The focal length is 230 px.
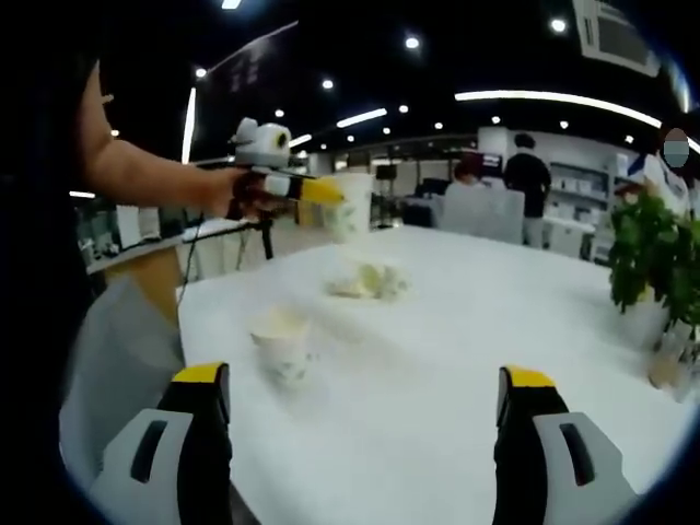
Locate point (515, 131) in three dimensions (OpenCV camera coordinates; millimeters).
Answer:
(3352, -2899, 3554)

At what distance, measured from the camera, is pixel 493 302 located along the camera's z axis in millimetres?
448

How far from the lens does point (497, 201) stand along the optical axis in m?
0.98

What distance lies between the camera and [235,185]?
267mm

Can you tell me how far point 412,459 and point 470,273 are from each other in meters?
0.54

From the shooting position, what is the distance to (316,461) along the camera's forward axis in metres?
0.16

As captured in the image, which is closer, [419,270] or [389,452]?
[389,452]

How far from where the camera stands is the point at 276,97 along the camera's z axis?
310.9 centimetres

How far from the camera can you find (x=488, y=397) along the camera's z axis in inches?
8.76

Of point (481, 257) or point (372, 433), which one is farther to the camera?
point (481, 257)

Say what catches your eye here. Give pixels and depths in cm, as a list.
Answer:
- upright table cup [282, 341]: 21.9 cm

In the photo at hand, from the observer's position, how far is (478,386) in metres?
0.24

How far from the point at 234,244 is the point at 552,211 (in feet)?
16.34

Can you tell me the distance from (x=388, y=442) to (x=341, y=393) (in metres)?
0.09

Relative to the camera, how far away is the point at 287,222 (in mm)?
5610

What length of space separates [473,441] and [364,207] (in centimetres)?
30.0

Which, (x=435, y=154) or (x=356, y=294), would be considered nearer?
(x=356, y=294)

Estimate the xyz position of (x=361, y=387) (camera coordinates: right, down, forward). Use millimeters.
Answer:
(1, 154, 264)
